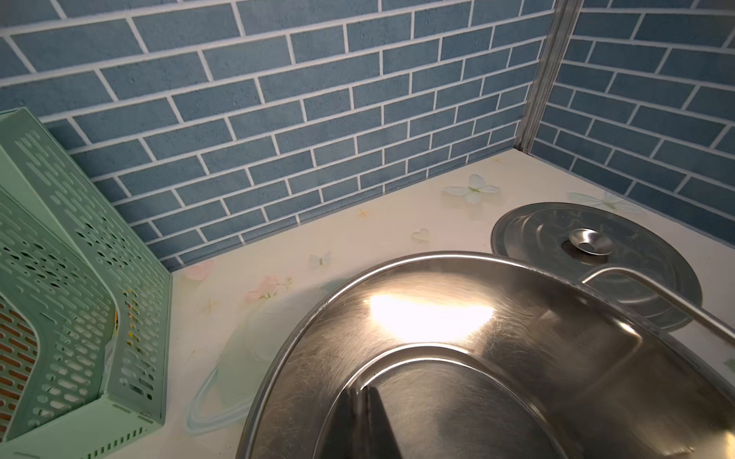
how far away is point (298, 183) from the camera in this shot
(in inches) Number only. 20.5
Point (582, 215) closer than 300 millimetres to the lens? No.
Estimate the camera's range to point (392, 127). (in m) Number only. 0.532
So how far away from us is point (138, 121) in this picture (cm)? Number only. 36.7
